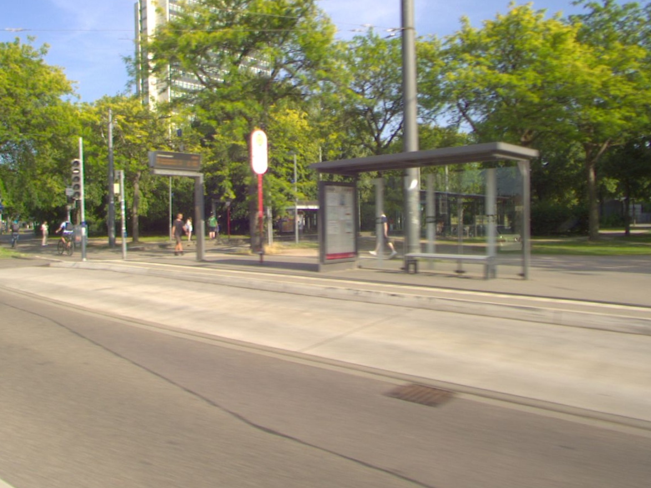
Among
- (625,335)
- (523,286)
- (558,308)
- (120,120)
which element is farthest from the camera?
(120,120)

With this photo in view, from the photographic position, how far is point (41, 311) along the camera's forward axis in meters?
9.12

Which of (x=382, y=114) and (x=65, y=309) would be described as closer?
(x=65, y=309)

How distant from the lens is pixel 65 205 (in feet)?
167

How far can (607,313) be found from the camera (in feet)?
24.6

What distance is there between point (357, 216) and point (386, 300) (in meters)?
4.78

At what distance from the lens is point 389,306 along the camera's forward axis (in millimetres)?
9091

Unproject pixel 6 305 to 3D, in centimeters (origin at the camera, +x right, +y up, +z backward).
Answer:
(-602, -113, -977)

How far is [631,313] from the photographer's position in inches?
293

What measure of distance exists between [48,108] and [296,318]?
1112 inches

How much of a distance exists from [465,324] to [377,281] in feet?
11.4

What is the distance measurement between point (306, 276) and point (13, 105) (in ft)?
93.5

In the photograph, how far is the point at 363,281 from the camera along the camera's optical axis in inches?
436

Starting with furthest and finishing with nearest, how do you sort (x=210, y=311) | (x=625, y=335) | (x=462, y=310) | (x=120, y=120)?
(x=120, y=120) → (x=210, y=311) → (x=462, y=310) → (x=625, y=335)

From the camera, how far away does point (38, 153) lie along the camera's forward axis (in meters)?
43.2

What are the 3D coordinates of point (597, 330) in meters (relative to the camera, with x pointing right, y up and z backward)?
(3.35, -1.02, -7.22)

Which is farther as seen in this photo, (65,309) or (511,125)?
(511,125)

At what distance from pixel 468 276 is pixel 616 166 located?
112 ft

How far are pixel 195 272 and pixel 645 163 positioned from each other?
3903 cm

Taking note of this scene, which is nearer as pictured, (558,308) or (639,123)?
(558,308)

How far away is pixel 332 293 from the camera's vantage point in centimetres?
995

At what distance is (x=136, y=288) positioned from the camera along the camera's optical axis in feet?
38.2

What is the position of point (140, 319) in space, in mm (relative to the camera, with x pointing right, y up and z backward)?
(-2910, -1145, -8348)
